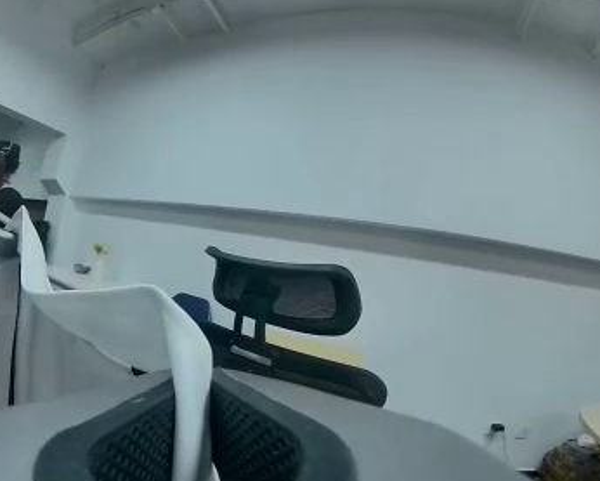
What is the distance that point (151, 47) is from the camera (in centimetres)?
199.6

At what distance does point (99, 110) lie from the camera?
2.02 metres

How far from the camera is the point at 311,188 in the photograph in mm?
1605

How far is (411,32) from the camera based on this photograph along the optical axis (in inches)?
63.38

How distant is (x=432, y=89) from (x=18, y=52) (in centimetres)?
340.3

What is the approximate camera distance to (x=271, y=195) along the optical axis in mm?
1637

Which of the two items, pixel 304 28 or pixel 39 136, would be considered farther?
pixel 39 136

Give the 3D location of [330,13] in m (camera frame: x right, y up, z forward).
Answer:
(0.351, 1.706, 1.721)

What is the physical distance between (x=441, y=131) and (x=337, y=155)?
0.64 m

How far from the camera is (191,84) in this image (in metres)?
1.84

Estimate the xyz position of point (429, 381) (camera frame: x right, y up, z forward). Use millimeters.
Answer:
(802, -803, 1489)

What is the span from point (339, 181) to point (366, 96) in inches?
23.30

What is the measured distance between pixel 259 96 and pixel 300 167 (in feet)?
2.09

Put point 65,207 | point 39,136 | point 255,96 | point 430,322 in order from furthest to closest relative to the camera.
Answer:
point 39,136, point 65,207, point 255,96, point 430,322

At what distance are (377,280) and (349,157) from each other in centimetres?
73.4

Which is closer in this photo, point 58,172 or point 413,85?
point 413,85

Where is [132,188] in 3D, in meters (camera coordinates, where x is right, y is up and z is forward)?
(-1.342, 0.444, 1.829)

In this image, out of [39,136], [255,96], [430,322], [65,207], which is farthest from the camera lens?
[39,136]

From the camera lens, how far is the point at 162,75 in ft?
6.28

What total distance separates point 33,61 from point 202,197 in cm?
227.9

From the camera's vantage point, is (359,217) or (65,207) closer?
(359,217)

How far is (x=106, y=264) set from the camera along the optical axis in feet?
5.68

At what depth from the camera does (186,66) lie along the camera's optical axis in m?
1.88
